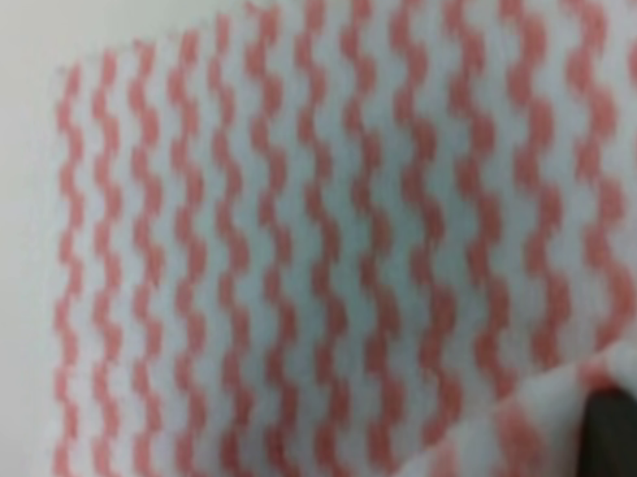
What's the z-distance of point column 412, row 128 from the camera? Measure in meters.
0.200
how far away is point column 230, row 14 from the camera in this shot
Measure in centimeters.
22.9
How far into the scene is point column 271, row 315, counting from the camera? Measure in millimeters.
206
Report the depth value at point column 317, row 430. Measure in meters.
0.195
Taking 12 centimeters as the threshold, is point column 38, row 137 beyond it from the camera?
Yes.
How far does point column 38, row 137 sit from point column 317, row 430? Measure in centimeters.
13.1
